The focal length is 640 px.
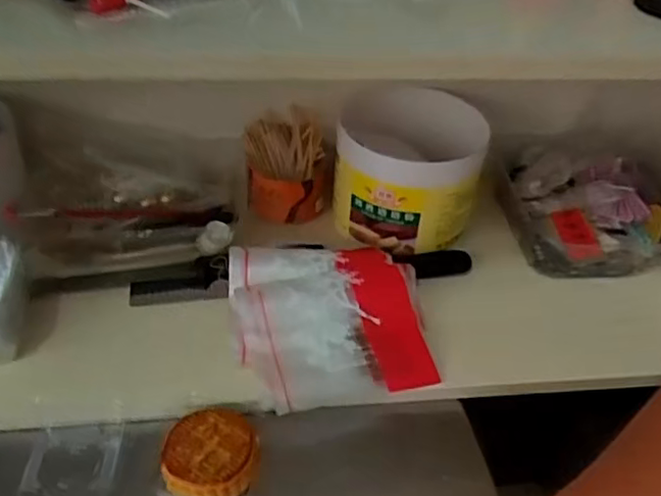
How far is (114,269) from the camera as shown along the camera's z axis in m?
0.60

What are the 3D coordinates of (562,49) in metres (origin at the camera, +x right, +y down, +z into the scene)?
(0.184, -0.157, 0.503)

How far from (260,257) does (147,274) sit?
0.11 metres

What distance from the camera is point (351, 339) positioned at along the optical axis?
535mm

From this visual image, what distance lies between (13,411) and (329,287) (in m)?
0.26

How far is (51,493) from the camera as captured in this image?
451mm

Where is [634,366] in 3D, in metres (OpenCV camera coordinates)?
(0.262, 0.102, 0.547)

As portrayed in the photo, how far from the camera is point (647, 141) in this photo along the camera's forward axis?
73.6cm

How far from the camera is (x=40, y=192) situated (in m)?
0.61

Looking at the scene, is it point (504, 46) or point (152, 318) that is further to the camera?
point (152, 318)

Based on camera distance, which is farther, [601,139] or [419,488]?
[601,139]

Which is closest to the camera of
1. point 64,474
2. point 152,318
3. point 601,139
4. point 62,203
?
point 64,474

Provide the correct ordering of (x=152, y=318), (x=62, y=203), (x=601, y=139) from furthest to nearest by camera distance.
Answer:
(x=601, y=139) → (x=62, y=203) → (x=152, y=318)

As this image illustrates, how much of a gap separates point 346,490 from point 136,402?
0.578 ft

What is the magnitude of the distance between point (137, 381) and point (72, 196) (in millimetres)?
222

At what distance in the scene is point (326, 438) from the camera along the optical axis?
510 millimetres

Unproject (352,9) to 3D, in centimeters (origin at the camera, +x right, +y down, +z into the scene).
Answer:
(1.5, -16.2, 43.2)

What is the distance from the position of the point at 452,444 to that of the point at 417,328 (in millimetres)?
100

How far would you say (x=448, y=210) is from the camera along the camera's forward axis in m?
0.61

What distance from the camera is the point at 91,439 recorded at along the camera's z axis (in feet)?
1.60

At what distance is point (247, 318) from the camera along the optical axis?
529 millimetres

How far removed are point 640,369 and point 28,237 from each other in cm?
55.1
